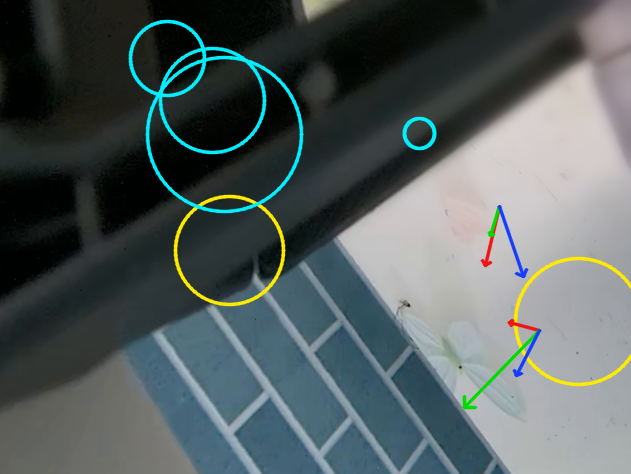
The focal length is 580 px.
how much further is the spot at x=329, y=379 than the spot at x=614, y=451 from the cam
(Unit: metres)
0.173 metres

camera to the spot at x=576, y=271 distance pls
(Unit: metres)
0.308 metres

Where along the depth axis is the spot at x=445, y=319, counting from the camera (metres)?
0.436 metres

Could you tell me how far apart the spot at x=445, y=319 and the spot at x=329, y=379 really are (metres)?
0.141 metres

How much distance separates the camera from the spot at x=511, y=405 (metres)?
0.432 metres

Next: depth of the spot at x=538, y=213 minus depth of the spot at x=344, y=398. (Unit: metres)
-0.233 metres

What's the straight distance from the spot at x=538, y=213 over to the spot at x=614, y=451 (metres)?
0.166 metres

